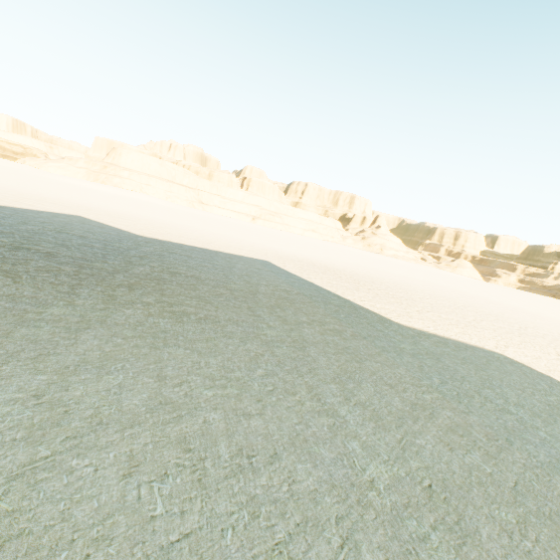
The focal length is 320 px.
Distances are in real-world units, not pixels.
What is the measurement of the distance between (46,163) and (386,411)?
87.8m

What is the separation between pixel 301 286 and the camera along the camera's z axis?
12.7m

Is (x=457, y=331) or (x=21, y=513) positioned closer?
(x=21, y=513)

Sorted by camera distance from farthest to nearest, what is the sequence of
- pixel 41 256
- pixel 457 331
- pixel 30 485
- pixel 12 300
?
pixel 457 331 → pixel 41 256 → pixel 12 300 → pixel 30 485

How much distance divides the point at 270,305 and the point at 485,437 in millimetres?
5579

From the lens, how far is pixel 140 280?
809 cm

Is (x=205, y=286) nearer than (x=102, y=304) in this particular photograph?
No

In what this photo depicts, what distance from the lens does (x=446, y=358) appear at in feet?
25.4

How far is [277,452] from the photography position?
3.18m

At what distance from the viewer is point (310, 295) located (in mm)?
11375

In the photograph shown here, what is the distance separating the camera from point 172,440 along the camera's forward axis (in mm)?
3033

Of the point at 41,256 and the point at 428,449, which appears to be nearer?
the point at 428,449

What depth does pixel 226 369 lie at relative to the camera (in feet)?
15.2

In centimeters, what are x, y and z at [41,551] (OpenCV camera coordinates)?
(-143, 163, 191)

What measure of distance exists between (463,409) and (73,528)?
212 inches

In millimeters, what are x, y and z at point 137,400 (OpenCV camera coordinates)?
(-1546, 1321, 3499)

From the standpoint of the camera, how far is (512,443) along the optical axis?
4423 mm

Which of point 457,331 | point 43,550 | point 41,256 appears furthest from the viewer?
point 457,331

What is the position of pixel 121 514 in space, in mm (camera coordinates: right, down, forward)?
(-1106, 1652, 2232)

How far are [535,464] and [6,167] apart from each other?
237ft

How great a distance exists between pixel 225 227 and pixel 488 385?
124ft

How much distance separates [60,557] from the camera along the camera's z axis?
1904mm

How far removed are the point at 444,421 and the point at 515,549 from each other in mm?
2007
